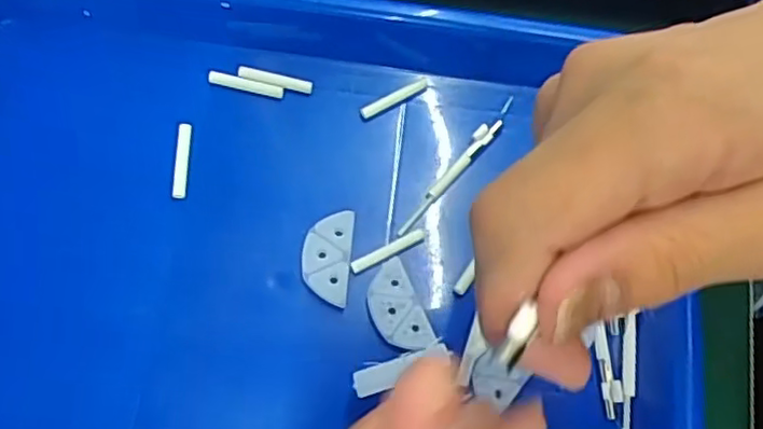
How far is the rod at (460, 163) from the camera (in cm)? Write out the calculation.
Endpoints: (509, 108), (397, 231)
Physical size ~ 7.3 cm
Size in pixels = sqrt((509 - 397)**2 + (231 - 108)**2) = 166 px
Focal length ~ 690 px
Distance from the camera = focal length * physical size / size in pixels = 690 * 7.3 / 166 = 30.3 cm
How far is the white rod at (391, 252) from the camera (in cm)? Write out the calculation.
Endpoints: (350, 269), (425, 232)
Physical size ~ 3.5 cm
Size in pixels = sqrt((425 - 350)**2 + (269 - 232)**2) = 84 px
Distance from the camera = focal length * physical size / size in pixels = 690 * 3.5 / 84 = 28.8 cm
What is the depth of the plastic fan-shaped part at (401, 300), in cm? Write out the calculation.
Endpoints: (382, 263), (422, 349)
Physical size ~ 3.8 cm
Size in pixels = sqrt((422 - 382)**2 + (349 - 263)**2) = 95 px
Distance from the camera = focal length * physical size / size in pixels = 690 * 3.8 / 95 = 27.6 cm
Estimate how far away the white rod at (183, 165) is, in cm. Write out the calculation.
Endpoints: (185, 123), (178, 199)
Physical size ~ 3.3 cm
Size in pixels = sqrt((185 - 178)**2 + (199 - 123)**2) = 76 px
Distance from the camera = focal length * physical size / size in pixels = 690 * 3.3 / 76 = 30.0 cm
